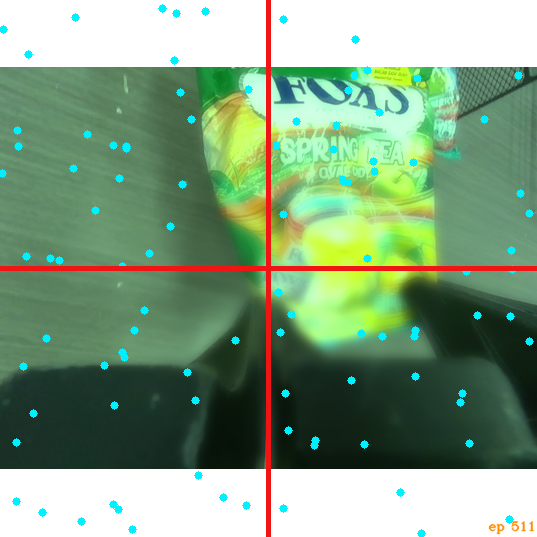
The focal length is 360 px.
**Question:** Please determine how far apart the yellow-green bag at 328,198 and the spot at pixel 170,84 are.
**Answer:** 13.8 cm

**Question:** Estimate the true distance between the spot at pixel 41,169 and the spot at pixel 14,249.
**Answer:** 4.3 cm

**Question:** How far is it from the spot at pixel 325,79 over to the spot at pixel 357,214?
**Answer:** 6.2 cm

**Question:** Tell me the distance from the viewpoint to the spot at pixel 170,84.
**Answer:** 22.3 cm

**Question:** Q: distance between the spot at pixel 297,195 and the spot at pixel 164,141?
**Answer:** 10.9 cm

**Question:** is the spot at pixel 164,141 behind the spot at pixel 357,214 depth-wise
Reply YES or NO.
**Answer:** YES

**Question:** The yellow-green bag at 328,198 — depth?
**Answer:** 15.9 cm

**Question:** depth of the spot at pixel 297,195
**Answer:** 15.4 cm

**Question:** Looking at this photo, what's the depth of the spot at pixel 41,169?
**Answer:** 18.5 cm

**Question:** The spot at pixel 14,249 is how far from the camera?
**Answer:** 17.7 cm

